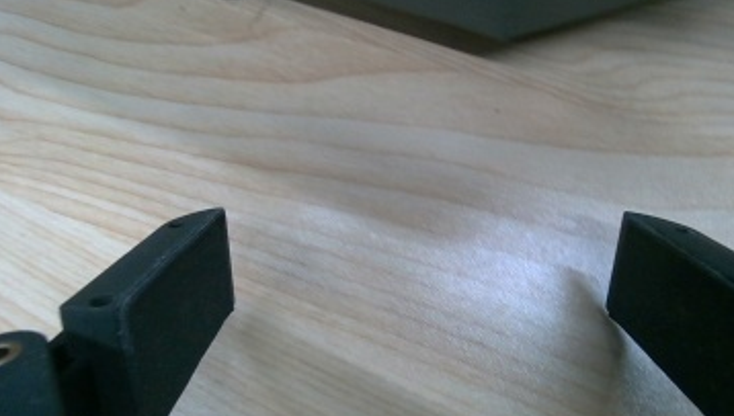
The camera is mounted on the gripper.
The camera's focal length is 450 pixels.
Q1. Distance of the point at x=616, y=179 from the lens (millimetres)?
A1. 88

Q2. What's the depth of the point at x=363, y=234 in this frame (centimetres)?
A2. 8.7

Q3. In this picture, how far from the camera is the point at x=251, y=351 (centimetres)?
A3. 7.9

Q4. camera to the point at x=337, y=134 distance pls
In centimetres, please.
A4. 9.8

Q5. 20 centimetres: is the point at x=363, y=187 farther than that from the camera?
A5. no

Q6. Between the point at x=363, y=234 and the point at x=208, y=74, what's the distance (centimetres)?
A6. 5.8

